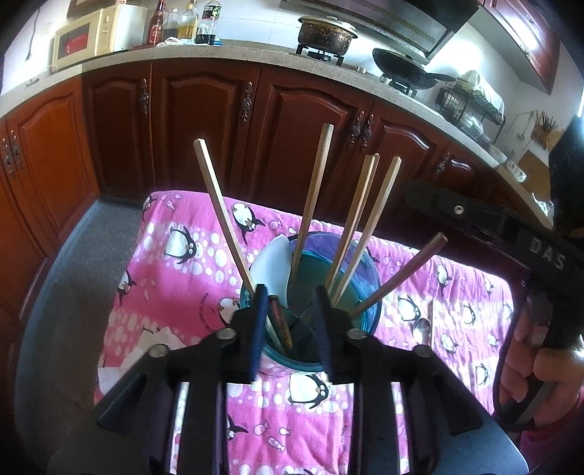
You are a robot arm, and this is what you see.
Operator: Depth of point [463, 127] from the viewer?
Robot: 915 millimeters
Operator: Depth of point [250, 219] from the viewer?
Robot: 326 millimeters
Operator: Depth of point [355, 358] from the viewer?
Robot: 74 millimeters
Operator: Depth of point [143, 334] from the viewer?
Robot: 207 millimeters
